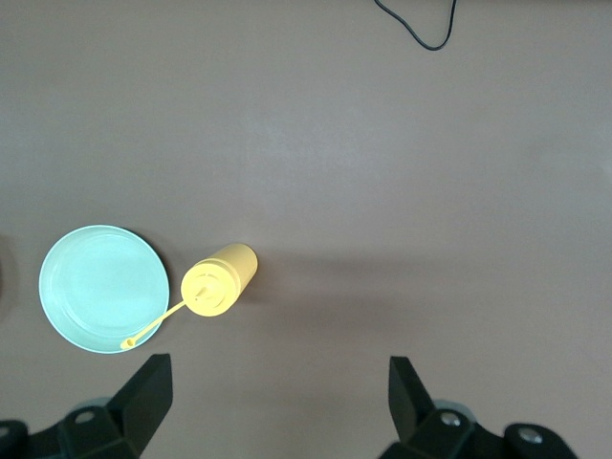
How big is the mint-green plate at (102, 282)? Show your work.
Actual span ≈ 19.4 cm
Opposite edges: (56, 329), (145, 243)
Span in the image = √((145 - 56)² + (329 - 243)²) = 124 px
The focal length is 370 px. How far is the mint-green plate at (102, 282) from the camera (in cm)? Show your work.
Depth = focal length × actual span / span in the image = 370 × 19.4 / 124 = 57.9 cm
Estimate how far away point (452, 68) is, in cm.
54.2
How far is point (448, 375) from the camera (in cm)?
58.6
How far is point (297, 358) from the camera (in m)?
0.586
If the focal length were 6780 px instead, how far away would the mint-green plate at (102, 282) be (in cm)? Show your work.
Depth = focal length × actual span / span in the image = 6780 × 19.4 / 124 = 1060.7 cm
